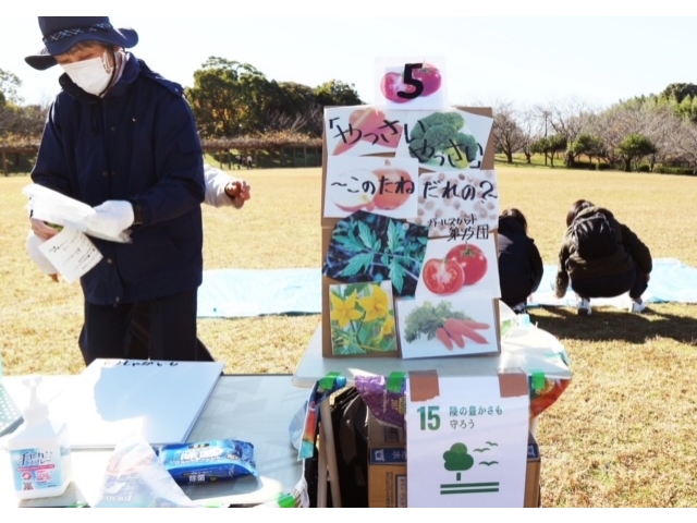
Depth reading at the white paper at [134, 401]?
188 centimeters
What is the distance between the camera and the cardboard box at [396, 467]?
175 centimeters
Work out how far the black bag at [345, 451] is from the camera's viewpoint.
205 centimeters
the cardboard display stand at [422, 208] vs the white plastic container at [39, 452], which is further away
the cardboard display stand
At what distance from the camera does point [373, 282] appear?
194 centimeters
